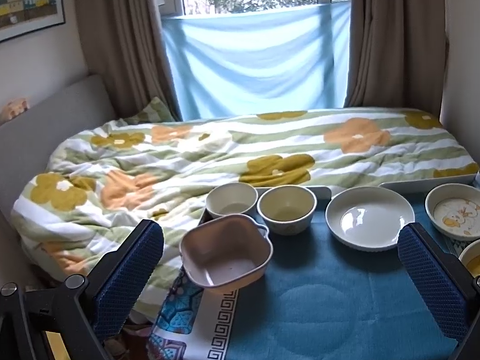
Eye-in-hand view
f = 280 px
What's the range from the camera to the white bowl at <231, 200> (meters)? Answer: 0.598 meters.
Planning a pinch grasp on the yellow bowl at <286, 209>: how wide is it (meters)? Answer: 0.110 meters.
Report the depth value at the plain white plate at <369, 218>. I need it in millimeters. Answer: 539 millimeters.
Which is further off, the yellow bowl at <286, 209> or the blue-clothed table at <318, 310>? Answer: The yellow bowl.
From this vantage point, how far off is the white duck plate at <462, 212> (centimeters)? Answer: 50.2 centimeters.
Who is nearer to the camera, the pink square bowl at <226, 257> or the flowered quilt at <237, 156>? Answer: The pink square bowl.
